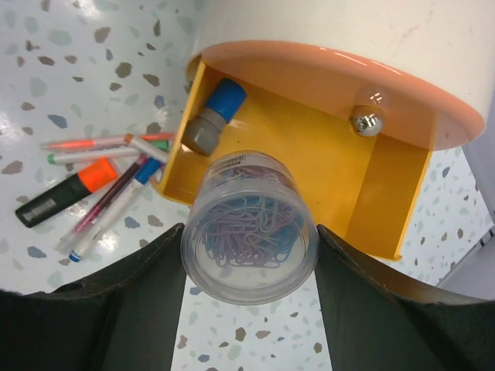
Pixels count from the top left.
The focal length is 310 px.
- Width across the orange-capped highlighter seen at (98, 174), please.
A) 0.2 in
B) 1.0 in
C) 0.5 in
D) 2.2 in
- B
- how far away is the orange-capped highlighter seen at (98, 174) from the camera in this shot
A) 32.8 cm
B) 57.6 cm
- A
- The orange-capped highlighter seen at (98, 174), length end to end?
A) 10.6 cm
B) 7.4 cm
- A
